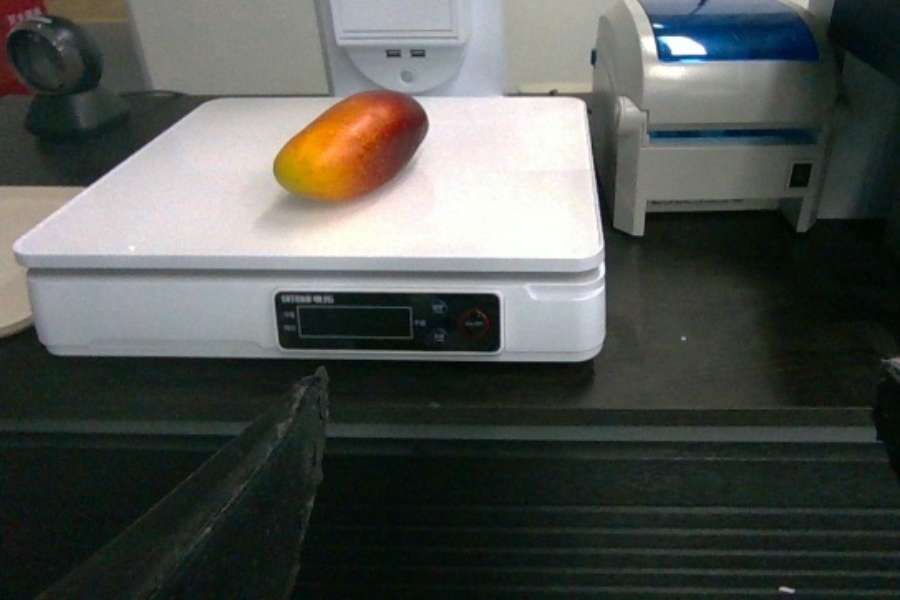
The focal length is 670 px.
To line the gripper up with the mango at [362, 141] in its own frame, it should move 11.9 centimetres left and 8.5 centimetres down.
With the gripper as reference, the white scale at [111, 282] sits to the left.
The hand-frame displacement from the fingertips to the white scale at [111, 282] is 26.0 centimetres left, 14.7 centimetres down and 24.9 centimetres forward.
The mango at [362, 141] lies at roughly 42.0 centimetres from the camera.
